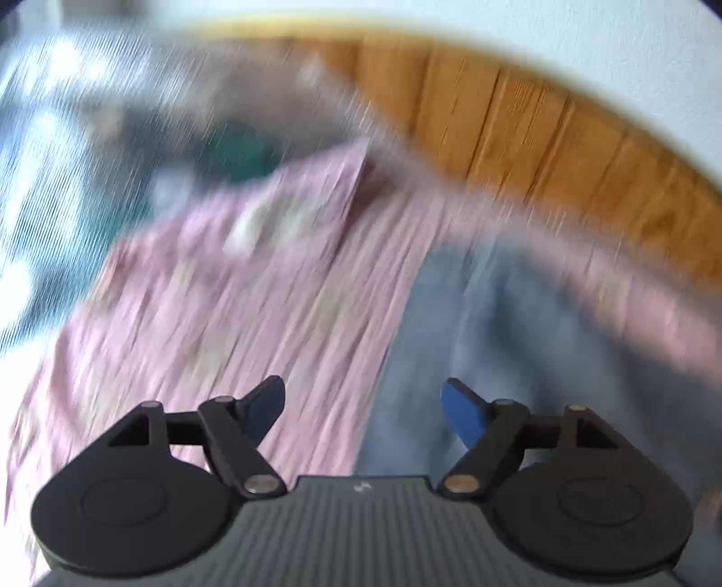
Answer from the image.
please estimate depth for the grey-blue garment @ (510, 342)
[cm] 29.0 centimeters
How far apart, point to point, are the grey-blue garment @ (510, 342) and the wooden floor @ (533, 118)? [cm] 28.2 centimeters
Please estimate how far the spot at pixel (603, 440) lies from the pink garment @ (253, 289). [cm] 33.7 centimeters
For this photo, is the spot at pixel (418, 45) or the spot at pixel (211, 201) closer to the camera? the spot at pixel (418, 45)
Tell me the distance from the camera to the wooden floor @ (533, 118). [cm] 33.2 centimeters
